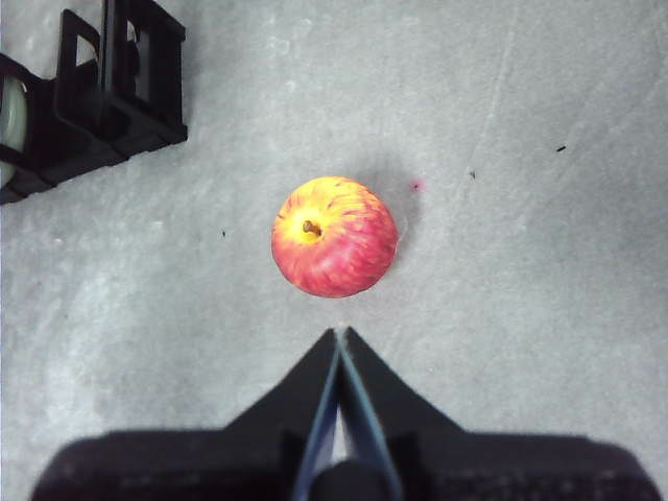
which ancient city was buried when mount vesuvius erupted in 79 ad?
pompeii was buried by the eruption, along with nearby herculaneum.
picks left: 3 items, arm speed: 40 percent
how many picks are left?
3 items
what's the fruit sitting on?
a grey surface
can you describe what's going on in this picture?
a red and yellow apple sits on a grey surface with a few small dark specks around it. a black slotted rack-like object is at the top left, with something pale and rounded in it. the dark gripper comes in from the bottom edge.
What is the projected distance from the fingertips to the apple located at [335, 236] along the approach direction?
13.5 cm.
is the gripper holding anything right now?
no, it isn't holding anything.
